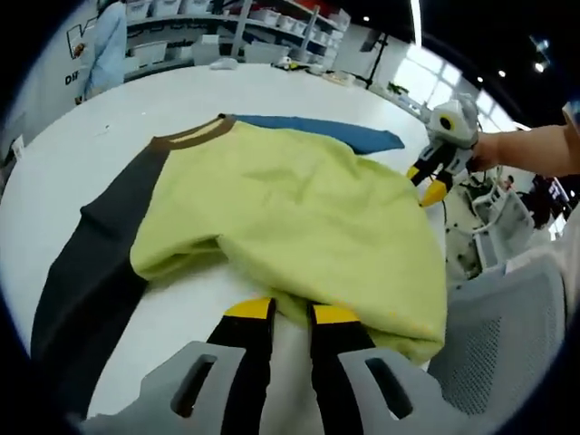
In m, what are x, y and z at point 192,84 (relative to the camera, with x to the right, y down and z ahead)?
(-0.307, -0.401, 0.420)

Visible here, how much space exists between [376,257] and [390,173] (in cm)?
15.7

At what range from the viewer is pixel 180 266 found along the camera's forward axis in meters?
0.122

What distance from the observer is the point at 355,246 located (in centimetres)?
16.5

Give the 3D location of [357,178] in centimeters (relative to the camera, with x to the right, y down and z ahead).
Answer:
(8.6, -5.2, 24.5)

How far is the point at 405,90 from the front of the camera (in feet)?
9.053

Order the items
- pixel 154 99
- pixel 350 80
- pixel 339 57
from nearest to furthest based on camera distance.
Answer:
1. pixel 154 99
2. pixel 350 80
3. pixel 339 57

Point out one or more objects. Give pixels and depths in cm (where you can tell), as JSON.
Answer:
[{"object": "dark grey sleeve", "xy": [95, 245]}, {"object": "grey mesh chair", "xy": [507, 344]}, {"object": "blue sleeve", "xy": [317, 129], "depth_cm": 33.8}, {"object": "brown collar", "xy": [190, 136], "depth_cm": 21.8}, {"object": "light blue coat", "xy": [104, 46]}, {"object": "white table", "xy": [54, 172]}]

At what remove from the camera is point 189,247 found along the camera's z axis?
0.404ft

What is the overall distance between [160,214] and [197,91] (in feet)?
1.377

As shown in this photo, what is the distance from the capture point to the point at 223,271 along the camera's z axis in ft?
0.430

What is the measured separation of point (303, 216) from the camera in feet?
0.565

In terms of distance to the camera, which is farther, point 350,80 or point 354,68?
point 354,68

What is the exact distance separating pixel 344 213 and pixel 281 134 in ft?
0.537

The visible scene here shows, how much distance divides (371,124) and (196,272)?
0.573 meters

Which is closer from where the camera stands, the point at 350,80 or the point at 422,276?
the point at 422,276

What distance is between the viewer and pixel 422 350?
106 mm

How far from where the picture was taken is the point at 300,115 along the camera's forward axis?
1.220 ft
